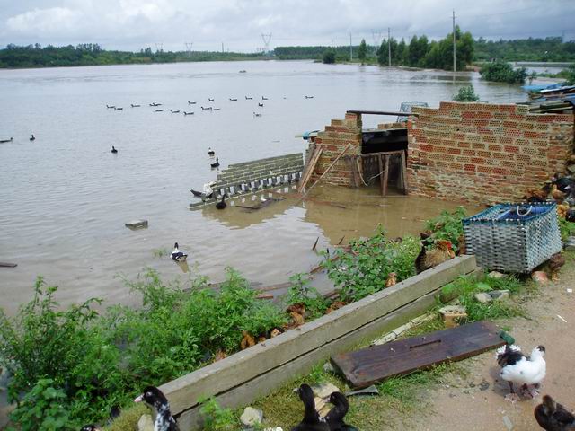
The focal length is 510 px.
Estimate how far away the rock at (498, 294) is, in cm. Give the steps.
Endpoints: (489, 293), (509, 293)
True size: about 24.4 cm
Size in pixels = 509 - 489 = 20 px
Depth = focal length * true size / size in pixels = 510 * 24.4 / 20 = 622.2 cm
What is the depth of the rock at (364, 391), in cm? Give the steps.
Endpoints: (345, 393), (379, 390)
True size: about 28.8 cm
Size in pixels = sqrt((379 - 345)^2 + (393 - 390)^2) = 34 px
Depth = focal length * true size / size in pixels = 510 * 28.8 / 34 = 432.0 cm
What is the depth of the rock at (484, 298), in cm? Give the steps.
Endpoints: (474, 297), (492, 297)
True size: about 20.2 cm
Size in pixels = 492 - 474 = 18 px
Depth = focal length * true size / size in pixels = 510 * 20.2 / 18 = 572.3 cm
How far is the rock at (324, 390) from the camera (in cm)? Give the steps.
Endpoints: (315, 396), (338, 387)
True size: about 20.9 cm
Size in pixels = sqrt((338 - 315)^2 + (396 - 387)^2) = 25 px
Depth = focal length * true size / size in pixels = 510 * 20.9 / 25 = 426.4 cm
